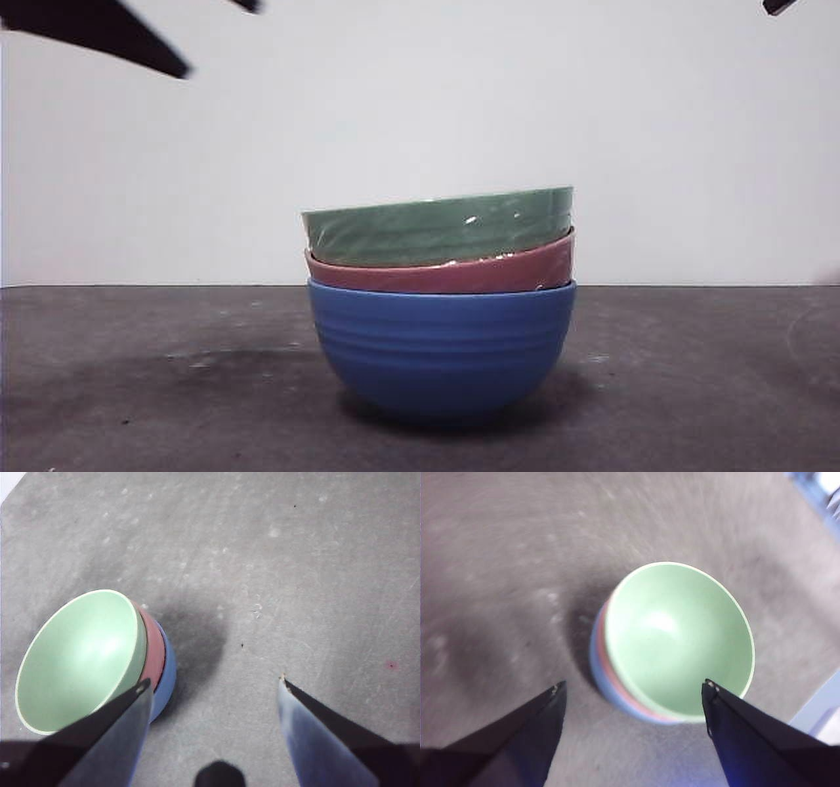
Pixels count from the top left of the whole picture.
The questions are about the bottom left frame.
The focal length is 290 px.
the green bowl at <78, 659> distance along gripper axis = 20 centimetres
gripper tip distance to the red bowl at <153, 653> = 16 centimetres
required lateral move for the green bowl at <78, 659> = left
